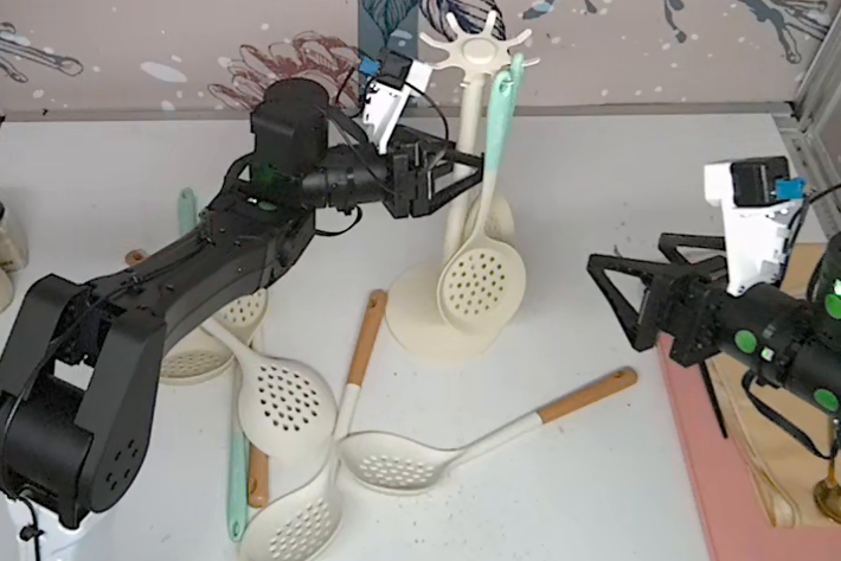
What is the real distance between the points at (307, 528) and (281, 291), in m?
0.284
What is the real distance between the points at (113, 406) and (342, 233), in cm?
32.6
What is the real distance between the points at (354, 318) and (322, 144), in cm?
32.9
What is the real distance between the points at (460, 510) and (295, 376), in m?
0.218
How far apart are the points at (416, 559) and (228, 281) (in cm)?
38.7
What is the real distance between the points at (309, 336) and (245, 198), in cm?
30.1
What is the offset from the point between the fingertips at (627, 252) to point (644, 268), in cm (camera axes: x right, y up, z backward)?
-1.4, -0.5, 8.2
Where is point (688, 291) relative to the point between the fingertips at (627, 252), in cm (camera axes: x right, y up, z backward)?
1.0, -1.9, 10.1
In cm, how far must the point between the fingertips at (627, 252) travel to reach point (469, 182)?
16.9
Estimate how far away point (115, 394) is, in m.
0.521
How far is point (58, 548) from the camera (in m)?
0.553
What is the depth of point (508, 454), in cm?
91.2
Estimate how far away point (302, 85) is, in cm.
74.5
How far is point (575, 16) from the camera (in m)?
1.185
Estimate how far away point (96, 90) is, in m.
1.248
